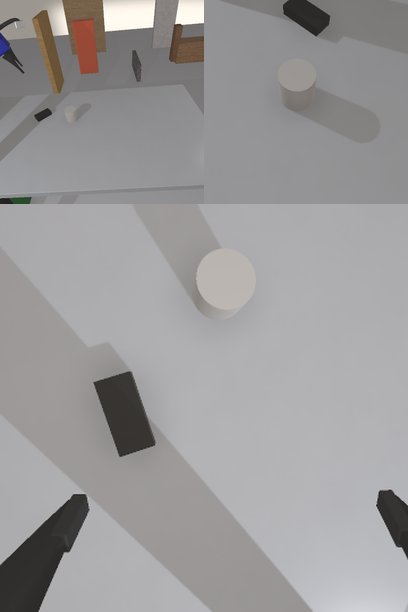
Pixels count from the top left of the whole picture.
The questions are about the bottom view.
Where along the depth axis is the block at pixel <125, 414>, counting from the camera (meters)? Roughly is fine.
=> 0.43 m.
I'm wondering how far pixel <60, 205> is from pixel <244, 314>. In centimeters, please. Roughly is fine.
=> Estimated: 22 cm.
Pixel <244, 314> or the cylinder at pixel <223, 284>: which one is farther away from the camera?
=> Farther: pixel <244, 314>
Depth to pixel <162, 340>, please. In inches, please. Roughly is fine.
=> Looks like 18 in.
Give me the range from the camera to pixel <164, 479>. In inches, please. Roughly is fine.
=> About 18 in from the camera.
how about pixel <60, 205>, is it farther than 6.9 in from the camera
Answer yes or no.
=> Yes
